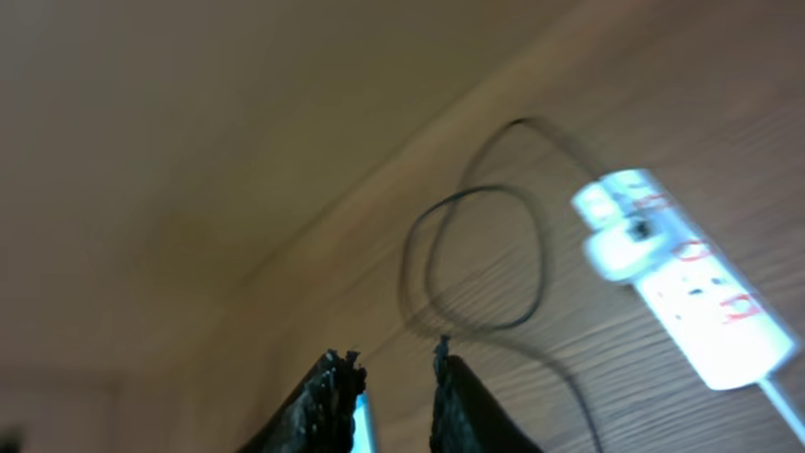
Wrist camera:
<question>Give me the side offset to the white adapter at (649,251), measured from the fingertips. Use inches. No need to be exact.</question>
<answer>Right 8 in</answer>
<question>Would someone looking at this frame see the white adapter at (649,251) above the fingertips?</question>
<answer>Yes</answer>
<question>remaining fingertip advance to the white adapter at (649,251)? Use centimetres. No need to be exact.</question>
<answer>~23 cm</answer>
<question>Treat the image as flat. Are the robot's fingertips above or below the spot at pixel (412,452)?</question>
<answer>Above</answer>
